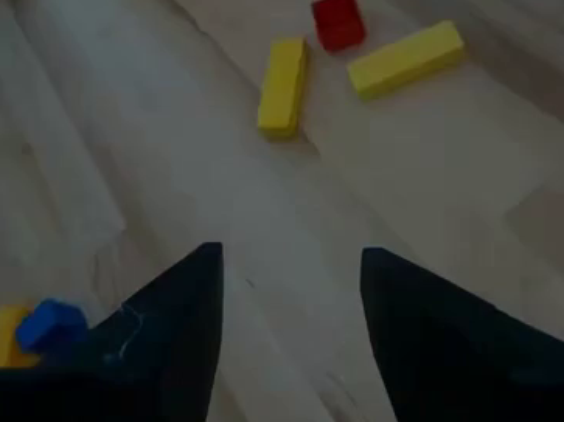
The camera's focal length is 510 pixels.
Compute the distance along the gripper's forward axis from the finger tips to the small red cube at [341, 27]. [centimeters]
26.3 cm

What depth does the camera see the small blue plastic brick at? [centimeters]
32.6 cm

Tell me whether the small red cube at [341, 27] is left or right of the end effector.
right

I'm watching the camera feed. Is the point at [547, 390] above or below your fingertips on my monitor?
below

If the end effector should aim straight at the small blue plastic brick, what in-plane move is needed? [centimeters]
14.0 cm left, 15.2 cm down

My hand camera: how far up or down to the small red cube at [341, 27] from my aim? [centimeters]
3.0 cm up

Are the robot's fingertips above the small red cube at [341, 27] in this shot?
no

